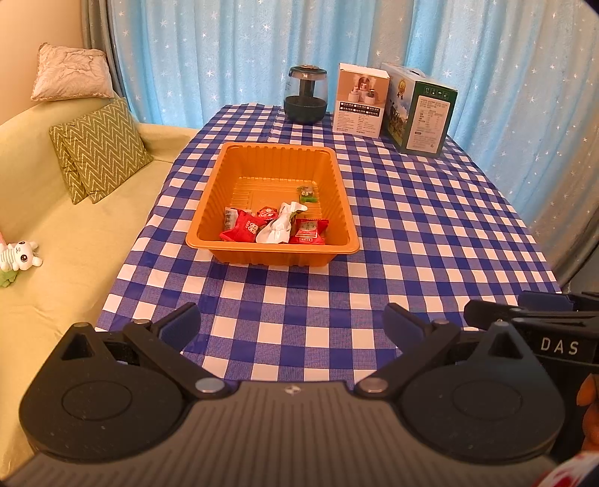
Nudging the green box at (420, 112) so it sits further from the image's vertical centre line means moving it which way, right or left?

right

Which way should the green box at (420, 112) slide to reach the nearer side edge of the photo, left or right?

right

